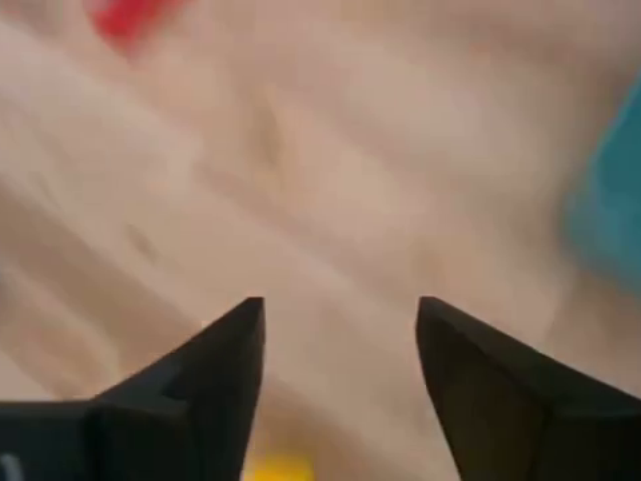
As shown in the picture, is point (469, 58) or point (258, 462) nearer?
point (258, 462)

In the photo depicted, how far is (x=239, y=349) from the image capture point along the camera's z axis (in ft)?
0.248

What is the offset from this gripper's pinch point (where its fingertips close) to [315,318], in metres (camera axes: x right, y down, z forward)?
(-0.009, 0.023, 0.126)

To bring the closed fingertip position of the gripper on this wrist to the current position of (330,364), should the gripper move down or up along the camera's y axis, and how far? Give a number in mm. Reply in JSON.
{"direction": "down", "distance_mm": 46}

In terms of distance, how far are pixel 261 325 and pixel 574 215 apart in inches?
7.97

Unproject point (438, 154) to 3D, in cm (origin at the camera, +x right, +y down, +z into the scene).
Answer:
(6.5, -4.8, 24.3)

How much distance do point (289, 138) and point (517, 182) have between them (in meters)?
0.129

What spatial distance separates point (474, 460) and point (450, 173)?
18.3 cm

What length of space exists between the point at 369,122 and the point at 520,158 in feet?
0.277

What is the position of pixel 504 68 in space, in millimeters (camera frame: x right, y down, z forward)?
(103, -97, 247)

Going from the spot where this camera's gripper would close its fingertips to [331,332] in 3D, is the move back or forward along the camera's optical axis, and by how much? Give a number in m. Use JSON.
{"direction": "forward", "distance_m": 0.124}

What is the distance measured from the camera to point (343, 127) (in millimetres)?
251

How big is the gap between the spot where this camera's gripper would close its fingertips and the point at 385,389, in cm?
13.3

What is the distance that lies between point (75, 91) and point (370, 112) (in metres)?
0.190

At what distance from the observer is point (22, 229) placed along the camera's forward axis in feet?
0.856

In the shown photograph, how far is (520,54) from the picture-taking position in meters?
0.247

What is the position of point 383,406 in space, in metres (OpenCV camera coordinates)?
(0.033, 0.086, 0.224)

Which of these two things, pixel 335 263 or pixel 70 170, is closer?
pixel 335 263

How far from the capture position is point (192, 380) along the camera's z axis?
0.063 m

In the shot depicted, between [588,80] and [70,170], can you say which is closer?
[588,80]

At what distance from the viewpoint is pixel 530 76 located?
0.244m

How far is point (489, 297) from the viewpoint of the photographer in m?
0.228

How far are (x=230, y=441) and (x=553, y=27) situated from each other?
27.6 centimetres

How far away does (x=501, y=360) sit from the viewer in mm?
73

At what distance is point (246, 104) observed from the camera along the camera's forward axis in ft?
0.850
